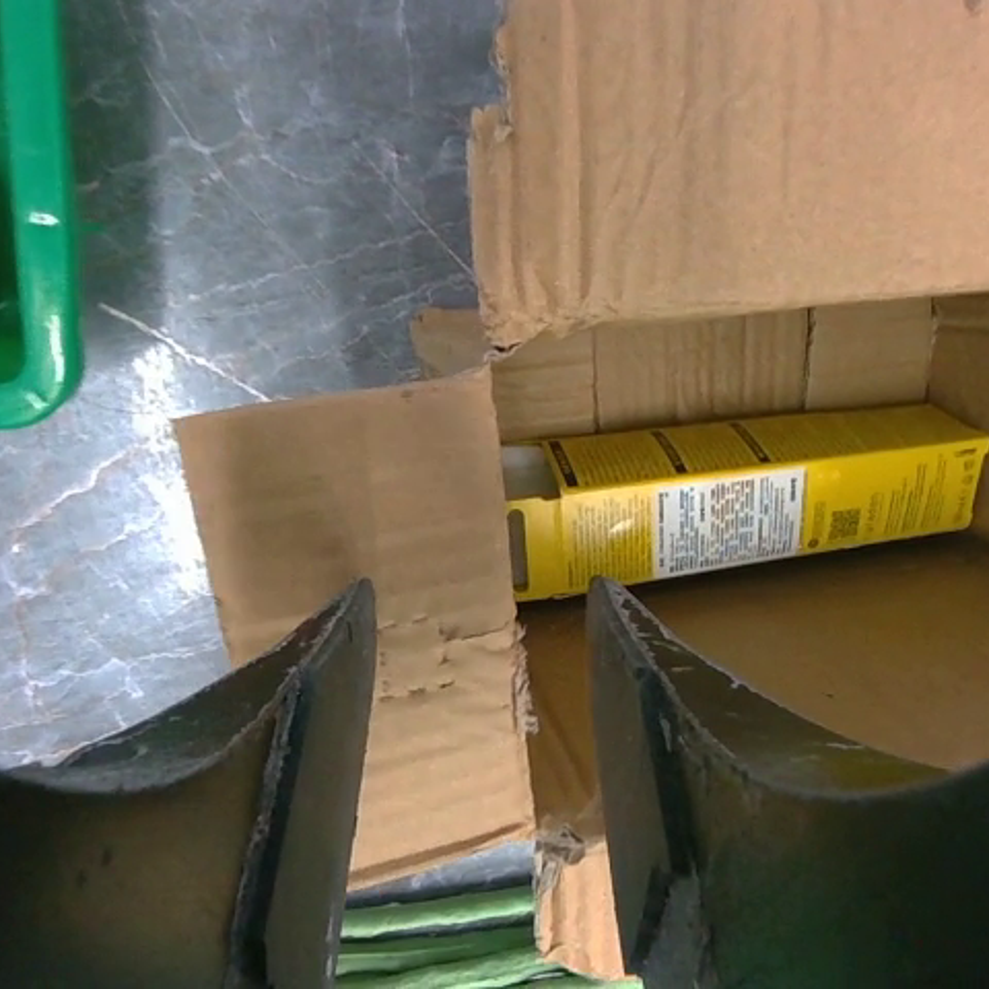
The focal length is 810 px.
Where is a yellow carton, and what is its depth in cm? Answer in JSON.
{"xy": [680, 499], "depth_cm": 26.8}
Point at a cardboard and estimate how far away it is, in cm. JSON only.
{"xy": [709, 155], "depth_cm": 14.0}
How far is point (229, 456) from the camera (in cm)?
14.1
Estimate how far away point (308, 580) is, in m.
0.15
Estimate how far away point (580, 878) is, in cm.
18.8
